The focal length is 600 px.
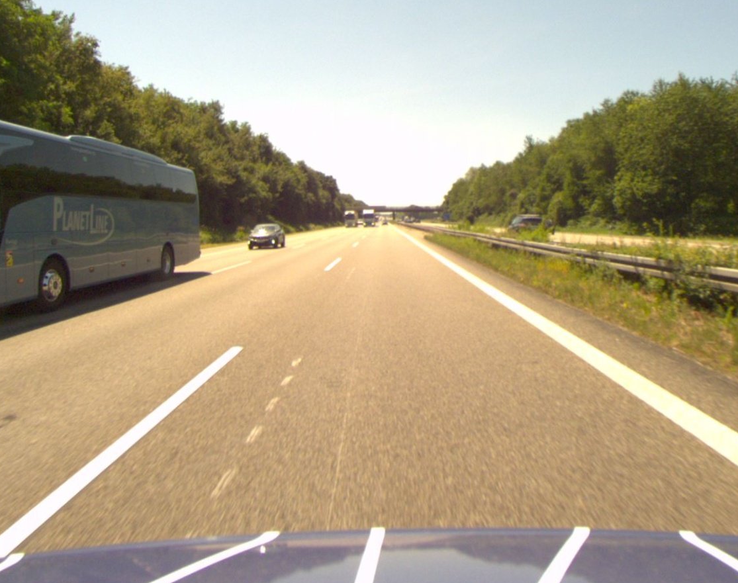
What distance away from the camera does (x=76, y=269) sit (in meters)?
12.3

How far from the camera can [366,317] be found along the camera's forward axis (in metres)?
10.5

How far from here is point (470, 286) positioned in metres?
14.3

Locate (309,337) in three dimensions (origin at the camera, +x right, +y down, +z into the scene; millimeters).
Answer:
(-862, 626, 8807)

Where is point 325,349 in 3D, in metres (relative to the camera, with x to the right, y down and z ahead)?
(-0.56, 0.72, 7.97)

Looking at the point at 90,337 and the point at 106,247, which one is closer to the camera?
the point at 90,337

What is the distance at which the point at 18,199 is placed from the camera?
1011 cm

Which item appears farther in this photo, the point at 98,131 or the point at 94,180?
the point at 98,131

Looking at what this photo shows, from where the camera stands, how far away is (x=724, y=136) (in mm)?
60486

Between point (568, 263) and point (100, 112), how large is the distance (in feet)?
109

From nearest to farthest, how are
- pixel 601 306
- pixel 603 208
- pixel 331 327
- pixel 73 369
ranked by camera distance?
pixel 73 369 < pixel 331 327 < pixel 601 306 < pixel 603 208

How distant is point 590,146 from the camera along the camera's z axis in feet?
251

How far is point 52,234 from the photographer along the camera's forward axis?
11369mm

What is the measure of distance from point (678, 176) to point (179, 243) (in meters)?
55.7

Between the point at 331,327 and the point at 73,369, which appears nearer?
the point at 73,369

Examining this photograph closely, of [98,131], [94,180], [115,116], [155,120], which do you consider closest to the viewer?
[94,180]

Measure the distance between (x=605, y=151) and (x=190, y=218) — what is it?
6559cm

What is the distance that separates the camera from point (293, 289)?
48.7ft

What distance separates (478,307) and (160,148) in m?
43.5

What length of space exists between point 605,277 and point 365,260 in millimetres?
13085

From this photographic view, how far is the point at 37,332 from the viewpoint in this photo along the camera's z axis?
10.2 metres

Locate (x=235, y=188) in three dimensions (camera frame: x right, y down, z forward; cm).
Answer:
(-1524, -1184, 6802)

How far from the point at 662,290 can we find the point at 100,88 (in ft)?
139
